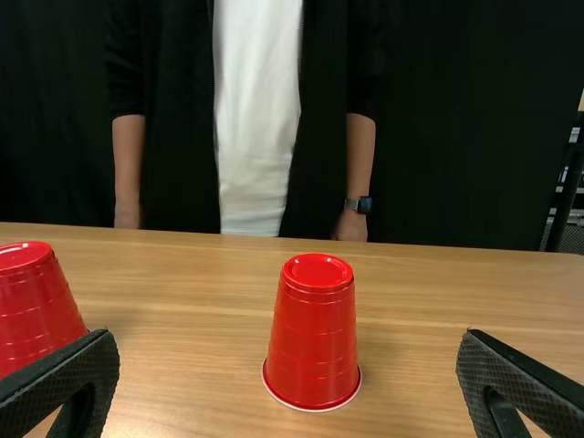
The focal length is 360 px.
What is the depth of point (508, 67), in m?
0.78
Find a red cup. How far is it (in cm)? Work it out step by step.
Pixel: (311, 373)
Endpoints: (312, 254), (312, 411)
Size in the image = 411 - 254 = 157 px
Real size ≈ 13.6 cm
Distance = focal length · real size / size in the image = 360 · 13.6 / 157 = 31.2 cm
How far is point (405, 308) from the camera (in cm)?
44.9
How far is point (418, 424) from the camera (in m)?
0.29
